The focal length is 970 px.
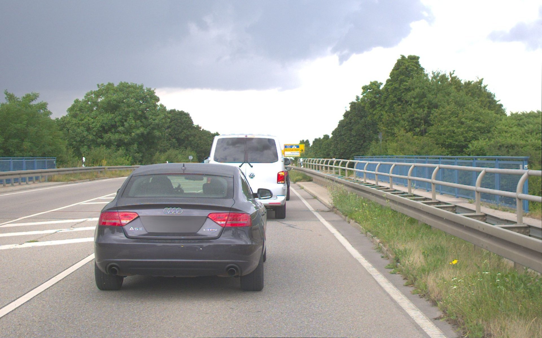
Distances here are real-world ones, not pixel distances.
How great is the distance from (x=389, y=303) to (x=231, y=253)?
5.71ft

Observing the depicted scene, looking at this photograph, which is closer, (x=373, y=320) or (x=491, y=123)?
(x=373, y=320)

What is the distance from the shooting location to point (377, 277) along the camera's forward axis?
1201cm

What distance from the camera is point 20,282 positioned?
11373 millimetres

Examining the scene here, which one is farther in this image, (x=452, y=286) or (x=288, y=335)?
(x=452, y=286)

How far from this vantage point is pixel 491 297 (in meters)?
8.51

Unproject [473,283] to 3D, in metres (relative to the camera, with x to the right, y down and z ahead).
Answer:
(2.01, 1.15, 9.50)

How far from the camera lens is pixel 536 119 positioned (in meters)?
54.6

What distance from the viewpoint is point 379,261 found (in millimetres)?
13777

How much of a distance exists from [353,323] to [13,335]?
296 centimetres

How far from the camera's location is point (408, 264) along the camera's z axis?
12558 millimetres

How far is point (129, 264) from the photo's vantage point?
962 cm

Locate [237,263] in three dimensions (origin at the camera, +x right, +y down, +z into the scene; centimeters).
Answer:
(-32, 97, 963)

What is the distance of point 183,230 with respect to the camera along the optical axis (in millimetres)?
9652

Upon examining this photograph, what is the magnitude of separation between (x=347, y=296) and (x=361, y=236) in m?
7.48

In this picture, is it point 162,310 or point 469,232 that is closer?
point 162,310

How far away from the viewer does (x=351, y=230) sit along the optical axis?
1949cm

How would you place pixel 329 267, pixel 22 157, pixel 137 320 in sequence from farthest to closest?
pixel 22 157
pixel 329 267
pixel 137 320

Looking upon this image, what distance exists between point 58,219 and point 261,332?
14.2m

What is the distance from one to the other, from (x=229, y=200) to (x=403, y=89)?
49.6 m

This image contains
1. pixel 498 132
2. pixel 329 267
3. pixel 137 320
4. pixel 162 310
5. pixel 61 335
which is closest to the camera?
pixel 61 335

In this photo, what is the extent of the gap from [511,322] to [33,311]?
4490 mm

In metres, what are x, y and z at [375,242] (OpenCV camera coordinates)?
(1.83, 1.32, 16.59)
